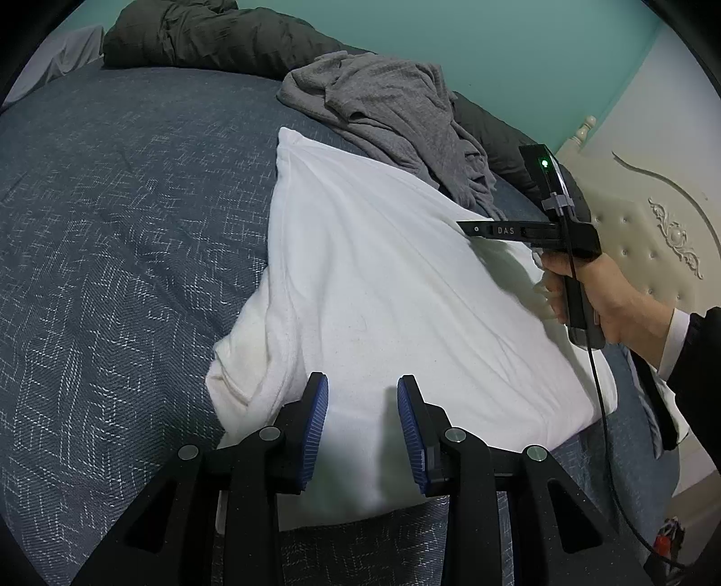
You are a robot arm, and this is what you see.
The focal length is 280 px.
how much further back is the surface at column 307, row 377 compared to the surface at column 294, row 449 0.04 m
what depth is the surface at column 306, row 189 at 0.20 m
Compare the depth of the surface at column 306, row 74 and the surface at column 344, row 537; which is closer to the camera? the surface at column 344, row 537
Depth of the surface at column 224, row 250 from the viewer? 0.14 m
How long would a straight line from the surface at column 344, row 537 to the surface at column 307, row 377 be? 0.08 m
